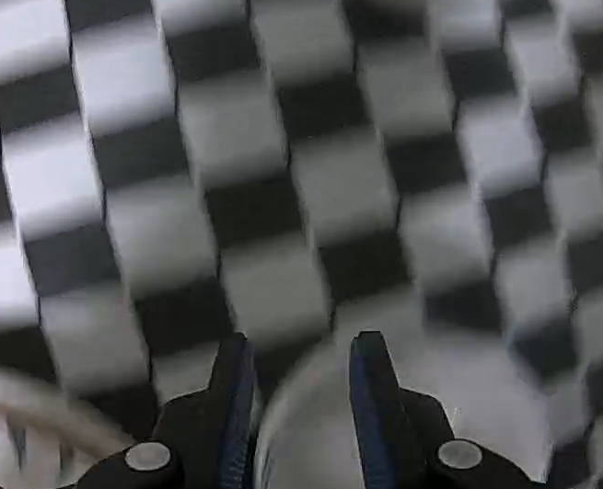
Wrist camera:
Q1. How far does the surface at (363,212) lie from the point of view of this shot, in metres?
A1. The surface at (363,212) sits about 0.260 metres away.

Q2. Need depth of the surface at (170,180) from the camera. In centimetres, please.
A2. Approximately 24.4 centimetres.

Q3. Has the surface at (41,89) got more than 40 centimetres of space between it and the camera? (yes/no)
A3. No.

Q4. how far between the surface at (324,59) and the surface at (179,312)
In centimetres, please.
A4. ~13.4 centimetres

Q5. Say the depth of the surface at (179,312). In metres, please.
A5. 0.247 metres from the camera.

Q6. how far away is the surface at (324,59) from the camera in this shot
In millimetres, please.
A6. The camera is 255 millimetres from the surface at (324,59).

